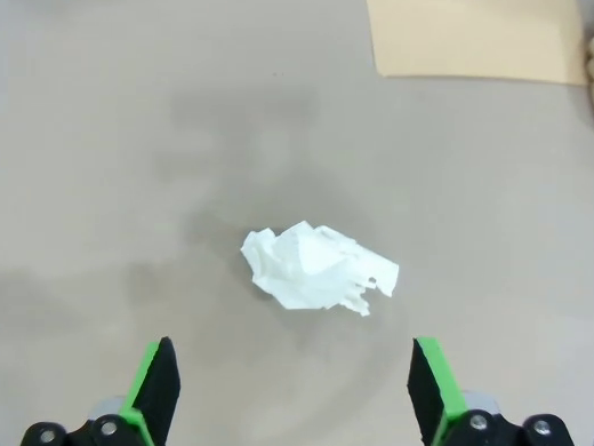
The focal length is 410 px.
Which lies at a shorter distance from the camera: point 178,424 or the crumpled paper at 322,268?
The crumpled paper at 322,268 sits closer.
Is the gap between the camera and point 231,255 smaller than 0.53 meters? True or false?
True.
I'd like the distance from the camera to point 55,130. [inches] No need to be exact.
9 inches or so.
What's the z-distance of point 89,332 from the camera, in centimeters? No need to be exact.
I'd say 23 centimeters.
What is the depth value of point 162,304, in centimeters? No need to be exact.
About 24 centimeters from the camera.
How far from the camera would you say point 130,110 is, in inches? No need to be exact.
It's roughly 9 inches from the lens.
